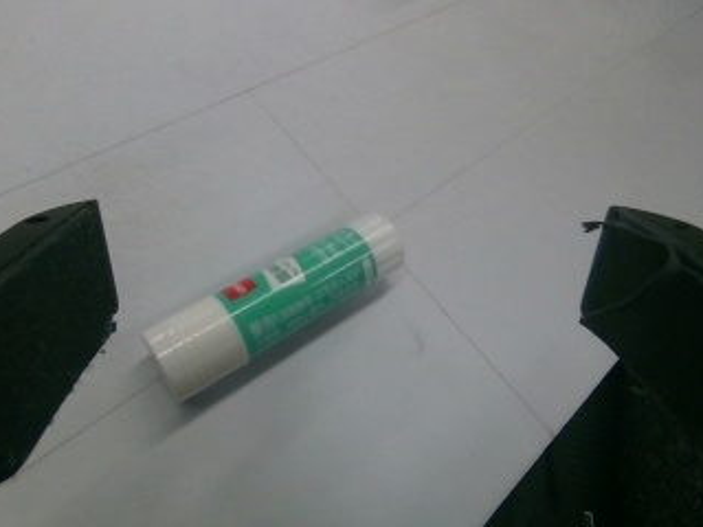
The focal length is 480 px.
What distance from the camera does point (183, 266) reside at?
0.176 m

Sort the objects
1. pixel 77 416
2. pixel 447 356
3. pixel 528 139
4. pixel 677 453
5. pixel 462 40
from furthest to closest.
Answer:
pixel 462 40, pixel 528 139, pixel 677 453, pixel 447 356, pixel 77 416

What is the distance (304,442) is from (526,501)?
11.7cm

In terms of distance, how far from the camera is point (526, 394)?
0.193 metres

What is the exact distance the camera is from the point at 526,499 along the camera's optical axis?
0.722ft

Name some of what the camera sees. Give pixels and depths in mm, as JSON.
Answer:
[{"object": "glue stick", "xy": [275, 304], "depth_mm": 155}]

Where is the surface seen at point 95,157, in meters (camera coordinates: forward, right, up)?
(0.186, -0.104, 0.043)

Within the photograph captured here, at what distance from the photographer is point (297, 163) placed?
0.697 ft

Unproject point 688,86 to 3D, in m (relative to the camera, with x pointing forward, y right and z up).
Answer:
(0.328, 0.221, 0.116)

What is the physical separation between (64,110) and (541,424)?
0.760ft

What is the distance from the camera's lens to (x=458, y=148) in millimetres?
244

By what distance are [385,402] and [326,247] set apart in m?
0.061

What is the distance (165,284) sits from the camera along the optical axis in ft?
0.561

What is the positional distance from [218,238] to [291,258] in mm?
38

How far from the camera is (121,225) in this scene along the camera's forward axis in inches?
6.94

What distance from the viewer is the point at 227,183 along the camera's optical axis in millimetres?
198

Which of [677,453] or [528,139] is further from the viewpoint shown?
[528,139]

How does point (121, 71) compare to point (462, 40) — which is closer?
point (121, 71)
